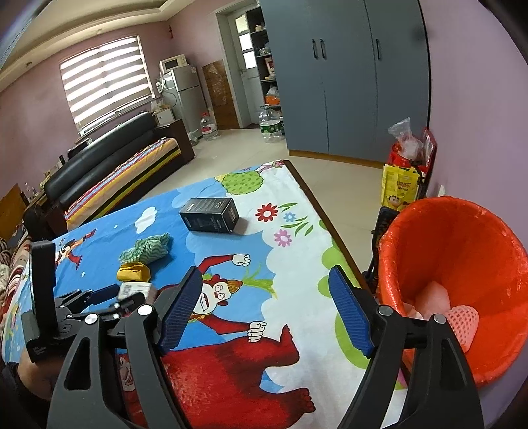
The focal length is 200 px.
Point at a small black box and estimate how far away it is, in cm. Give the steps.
Position in the image: (211, 215)
Opposite edges: (209, 197), (209, 231)
Apparent size = 231 - 197 = 34 px
Actual size ≈ 5.2 cm
Distance from the camera = focal length × actual size / apparent size = 200 × 5.2 / 34 = 30.6 cm
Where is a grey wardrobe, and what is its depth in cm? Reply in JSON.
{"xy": [350, 63], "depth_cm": 101.6}
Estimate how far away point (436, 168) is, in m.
0.836
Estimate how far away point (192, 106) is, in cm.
279.4
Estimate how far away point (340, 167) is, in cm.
155.9
